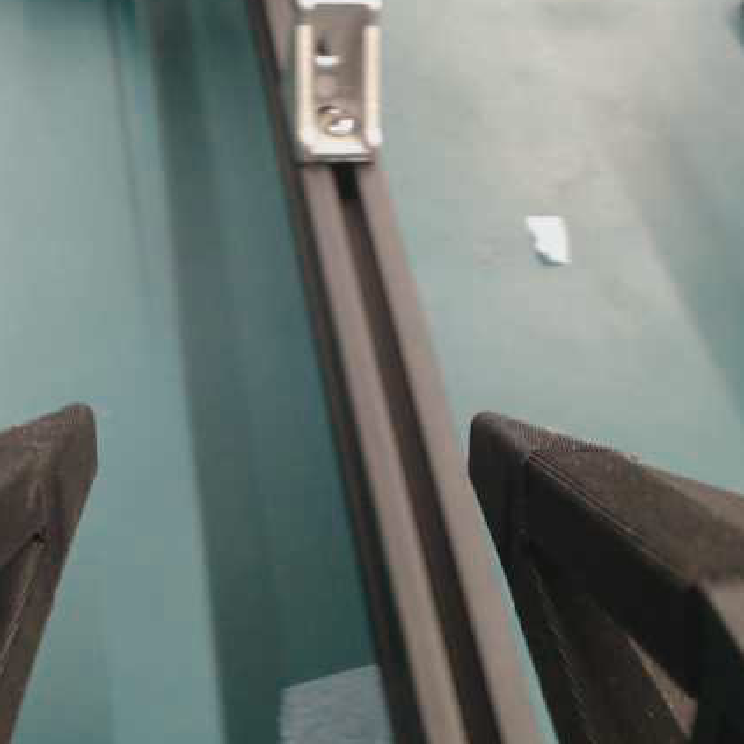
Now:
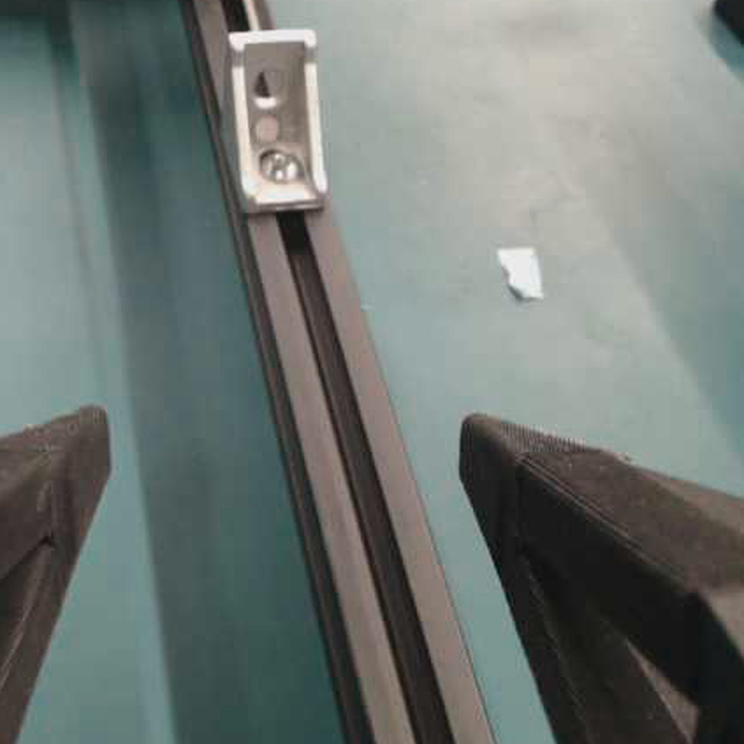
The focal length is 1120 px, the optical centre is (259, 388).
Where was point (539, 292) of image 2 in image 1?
[565, 258]
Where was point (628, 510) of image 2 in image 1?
on the gripper
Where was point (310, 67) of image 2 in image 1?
[372, 29]
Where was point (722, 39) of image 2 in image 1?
out of view
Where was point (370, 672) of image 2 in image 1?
[406, 578]
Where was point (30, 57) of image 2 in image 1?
[91, 7]
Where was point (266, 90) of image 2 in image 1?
[326, 49]
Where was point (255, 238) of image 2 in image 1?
[309, 186]
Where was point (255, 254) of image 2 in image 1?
[308, 201]
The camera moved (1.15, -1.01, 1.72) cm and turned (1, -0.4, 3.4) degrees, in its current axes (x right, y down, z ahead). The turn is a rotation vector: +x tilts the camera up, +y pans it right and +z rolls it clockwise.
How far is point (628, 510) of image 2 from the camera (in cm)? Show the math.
Match in image 1: it moves with the camera, so can't triangulate
Depth by eye ≈ 11.5 cm
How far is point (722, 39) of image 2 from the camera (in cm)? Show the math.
Match in image 1: out of view, so can't triangulate
Depth by eye ≈ 37.1 cm
